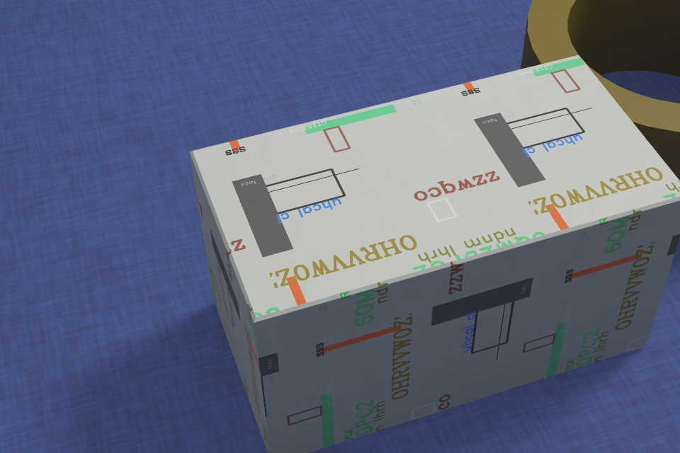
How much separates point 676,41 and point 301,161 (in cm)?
19.3

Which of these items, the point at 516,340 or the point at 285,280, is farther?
the point at 516,340

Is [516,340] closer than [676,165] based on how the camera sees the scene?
Yes

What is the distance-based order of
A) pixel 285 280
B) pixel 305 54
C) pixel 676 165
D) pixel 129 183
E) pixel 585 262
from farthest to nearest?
pixel 305 54, pixel 129 183, pixel 676 165, pixel 585 262, pixel 285 280

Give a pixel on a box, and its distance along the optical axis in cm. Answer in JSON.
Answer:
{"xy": [433, 250], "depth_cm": 28.3}

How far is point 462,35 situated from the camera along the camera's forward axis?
457 mm

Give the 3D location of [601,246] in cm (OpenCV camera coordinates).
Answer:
(7.2, 0.6, 29.8)

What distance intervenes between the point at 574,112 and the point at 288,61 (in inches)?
6.31

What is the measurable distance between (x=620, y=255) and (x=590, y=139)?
3.4 cm

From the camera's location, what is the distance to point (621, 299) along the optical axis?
1.054ft

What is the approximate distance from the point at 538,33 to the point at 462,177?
0.332ft

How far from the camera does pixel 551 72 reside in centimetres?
33.1

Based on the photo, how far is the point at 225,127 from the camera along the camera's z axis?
1.381 ft

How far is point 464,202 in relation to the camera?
0.967ft

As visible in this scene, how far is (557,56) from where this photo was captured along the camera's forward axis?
1.216 feet

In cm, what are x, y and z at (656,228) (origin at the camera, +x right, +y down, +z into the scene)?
(8.7, 0.0, 30.1)

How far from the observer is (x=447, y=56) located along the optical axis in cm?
44.8

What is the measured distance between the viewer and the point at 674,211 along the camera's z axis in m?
0.298
